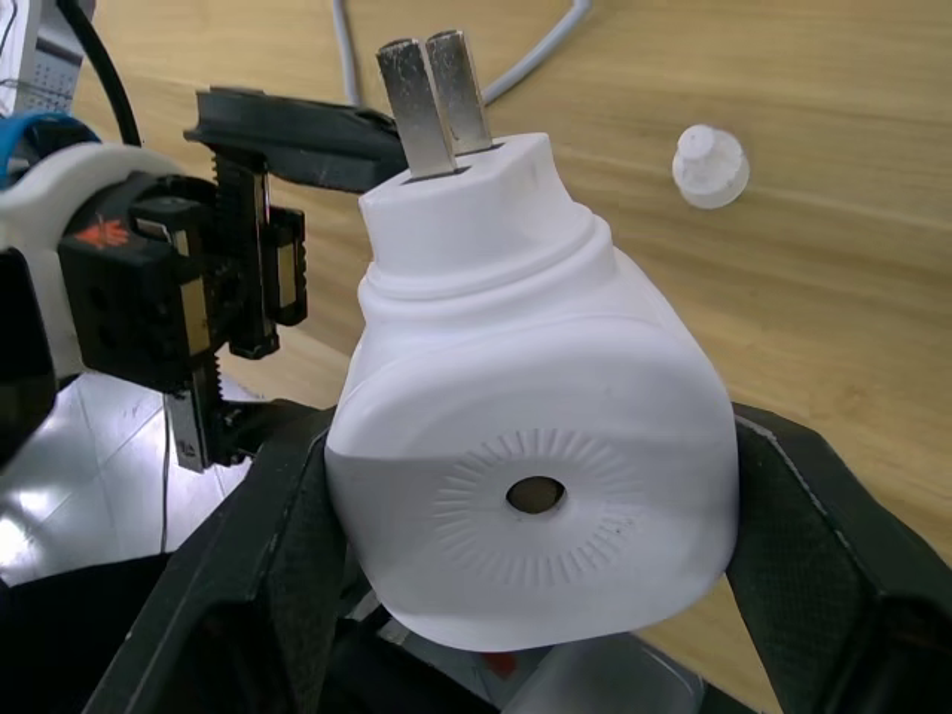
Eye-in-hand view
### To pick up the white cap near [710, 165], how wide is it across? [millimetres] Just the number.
32

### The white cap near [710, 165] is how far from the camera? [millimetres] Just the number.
219

